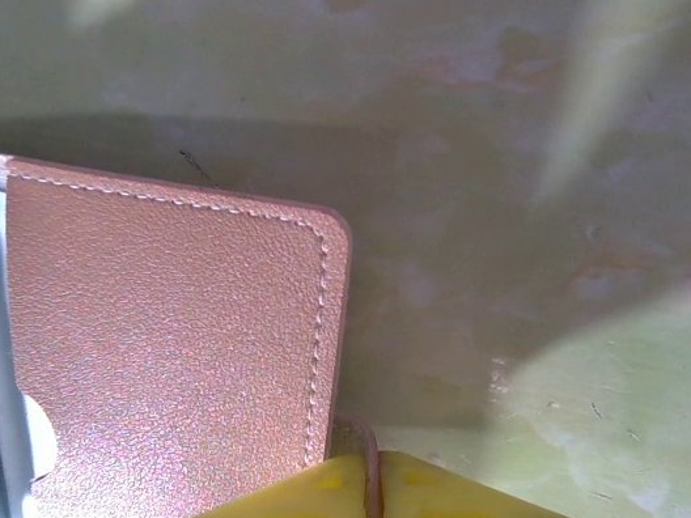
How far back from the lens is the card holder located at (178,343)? Roughly 8.9 centimeters from the viewpoint.
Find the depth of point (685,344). I'd estimate 9.2 centimeters.
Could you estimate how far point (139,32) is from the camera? About 8.7 centimeters from the camera.
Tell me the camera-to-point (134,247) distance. Point (134,247) sits about 8.6 centimeters away.
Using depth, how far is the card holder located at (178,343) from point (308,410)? Around 2.6 centimeters.
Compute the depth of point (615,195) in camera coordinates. The depth is 8.5 centimeters.
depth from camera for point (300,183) 9.1 centimeters from the camera.
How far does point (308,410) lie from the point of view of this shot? That's 9.1 centimeters.
